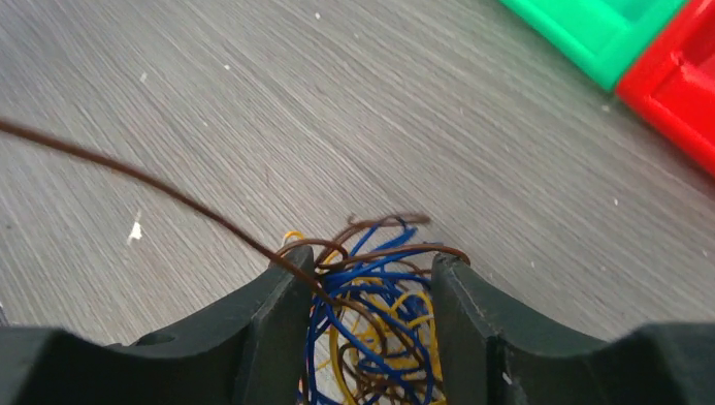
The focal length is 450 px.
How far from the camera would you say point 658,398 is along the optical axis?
3.4 cm

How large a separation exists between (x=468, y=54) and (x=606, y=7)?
8.1cm

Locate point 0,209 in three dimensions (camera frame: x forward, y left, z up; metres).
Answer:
(0.331, 0.257, -0.005)

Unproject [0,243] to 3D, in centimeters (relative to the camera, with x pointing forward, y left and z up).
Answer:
(32.0, 24.9, -2.8)

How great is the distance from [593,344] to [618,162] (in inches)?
7.44

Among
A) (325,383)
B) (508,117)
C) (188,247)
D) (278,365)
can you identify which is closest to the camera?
(278,365)

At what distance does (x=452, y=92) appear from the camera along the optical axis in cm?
26.5

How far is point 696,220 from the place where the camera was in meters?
0.21

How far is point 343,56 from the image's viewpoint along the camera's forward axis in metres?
0.30

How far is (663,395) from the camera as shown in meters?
0.03

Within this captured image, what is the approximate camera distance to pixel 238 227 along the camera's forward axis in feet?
0.88

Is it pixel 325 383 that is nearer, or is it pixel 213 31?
pixel 325 383

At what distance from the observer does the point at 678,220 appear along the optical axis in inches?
8.20

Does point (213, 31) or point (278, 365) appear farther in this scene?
point (213, 31)

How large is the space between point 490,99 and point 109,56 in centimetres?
29.4

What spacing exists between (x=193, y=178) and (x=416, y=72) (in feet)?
0.52

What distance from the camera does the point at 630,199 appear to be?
217mm

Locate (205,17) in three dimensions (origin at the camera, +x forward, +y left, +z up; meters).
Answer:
(0.342, 0.114, 0.140)

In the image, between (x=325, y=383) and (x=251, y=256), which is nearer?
(x=325, y=383)

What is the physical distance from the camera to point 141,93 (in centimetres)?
33.3

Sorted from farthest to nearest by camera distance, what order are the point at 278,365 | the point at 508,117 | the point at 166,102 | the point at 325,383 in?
the point at 166,102, the point at 508,117, the point at 325,383, the point at 278,365

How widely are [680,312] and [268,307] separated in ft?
0.65

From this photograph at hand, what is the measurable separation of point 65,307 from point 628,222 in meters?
0.33
